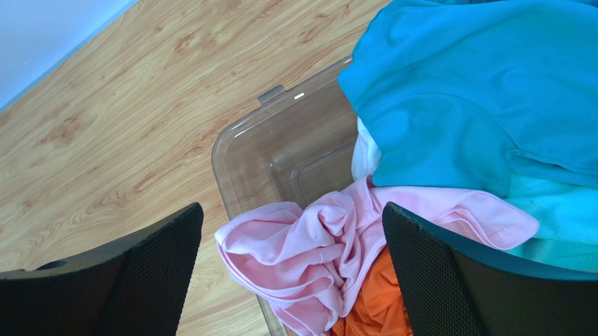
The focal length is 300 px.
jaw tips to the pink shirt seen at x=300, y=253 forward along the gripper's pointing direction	4 centimeters
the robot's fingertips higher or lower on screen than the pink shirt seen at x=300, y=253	higher
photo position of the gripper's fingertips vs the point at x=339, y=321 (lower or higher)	higher
